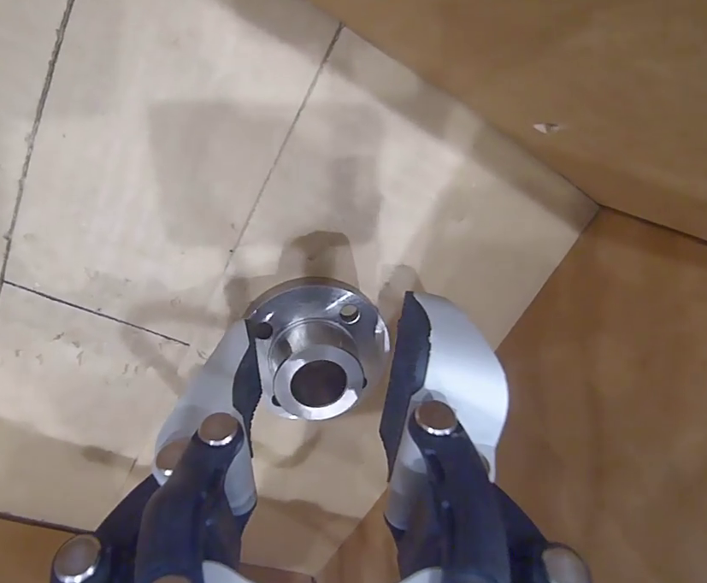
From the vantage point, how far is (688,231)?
0.116m

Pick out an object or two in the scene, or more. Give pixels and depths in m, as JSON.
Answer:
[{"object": "hub", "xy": [312, 385], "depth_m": 0.129}]

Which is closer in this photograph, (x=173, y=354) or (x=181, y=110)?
(x=181, y=110)

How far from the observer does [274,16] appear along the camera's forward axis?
0.111 metres

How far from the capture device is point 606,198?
13.9 centimetres

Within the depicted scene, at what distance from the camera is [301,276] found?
0.458 feet

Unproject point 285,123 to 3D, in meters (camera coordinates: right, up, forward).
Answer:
(-0.020, 0.048, 0.121)

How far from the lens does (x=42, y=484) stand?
15.0 centimetres

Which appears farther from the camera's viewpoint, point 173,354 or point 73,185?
point 173,354

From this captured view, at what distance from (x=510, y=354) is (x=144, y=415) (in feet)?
0.471

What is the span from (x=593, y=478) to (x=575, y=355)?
40mm

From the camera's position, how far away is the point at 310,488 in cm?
17.9

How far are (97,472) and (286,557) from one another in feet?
0.339

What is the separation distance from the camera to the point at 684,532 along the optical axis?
0.293 ft

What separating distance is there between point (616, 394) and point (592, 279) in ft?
0.138

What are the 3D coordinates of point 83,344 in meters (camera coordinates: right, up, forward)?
(-0.092, -0.018, 0.132)

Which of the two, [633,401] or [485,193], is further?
[485,193]

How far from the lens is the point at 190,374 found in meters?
0.145
